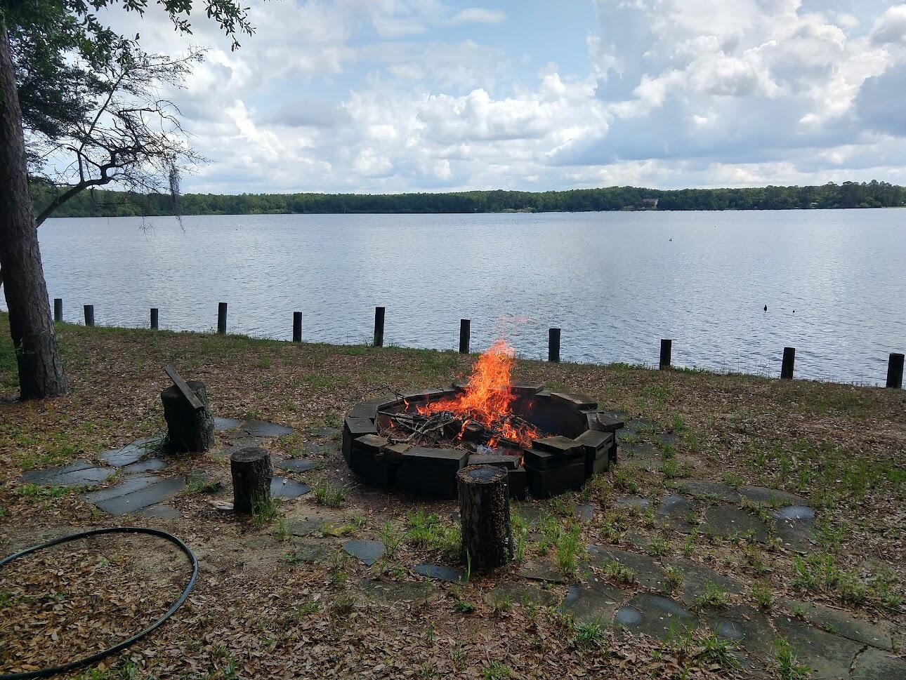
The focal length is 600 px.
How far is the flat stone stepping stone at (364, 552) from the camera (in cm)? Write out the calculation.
Opposite edges: (343, 549), (385, 550)
True size: about 36.4 cm
Apparent size = sqrt((385 - 343)^2 + (550 - 549)^2) = 42 px
Distance = focal length * true size / apparent size = 600 * 36.4 / 42 = 520.0 cm
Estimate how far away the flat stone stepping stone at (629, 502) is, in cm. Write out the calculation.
Opposite edges: (614, 501), (649, 502)
True size: about 36.1 cm
Apparent size = sqrt((649 - 614)^2 + (502 - 501)^2) = 35 px
Distance = focal length * true size / apparent size = 600 * 36.1 / 35 = 618.9 cm
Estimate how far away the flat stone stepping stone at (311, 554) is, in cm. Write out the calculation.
Opposite edges: (291, 553), (327, 553)
True size: about 29.9 cm
Apparent size = 327 - 291 = 36 px
Distance = focal length * true size / apparent size = 600 * 29.9 / 36 = 498.3 cm
